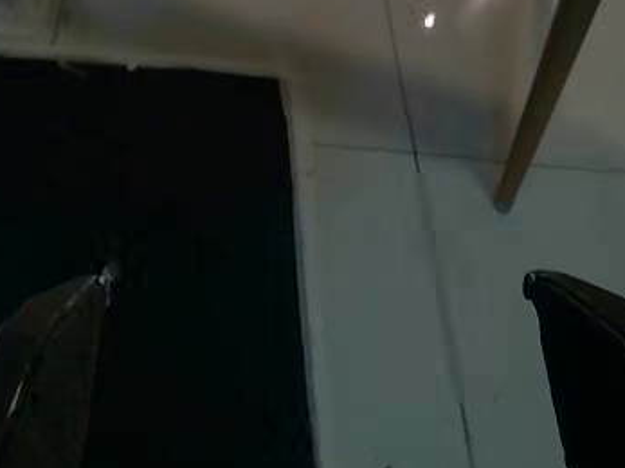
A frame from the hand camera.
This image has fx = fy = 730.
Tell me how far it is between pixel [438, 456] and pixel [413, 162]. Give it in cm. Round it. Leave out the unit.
42
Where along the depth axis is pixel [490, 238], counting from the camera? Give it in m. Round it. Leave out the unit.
1.06
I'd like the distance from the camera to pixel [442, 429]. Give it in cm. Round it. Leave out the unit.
90
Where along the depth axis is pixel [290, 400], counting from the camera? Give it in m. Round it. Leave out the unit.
0.87
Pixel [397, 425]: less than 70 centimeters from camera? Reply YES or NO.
NO
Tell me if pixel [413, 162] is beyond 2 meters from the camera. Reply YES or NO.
NO
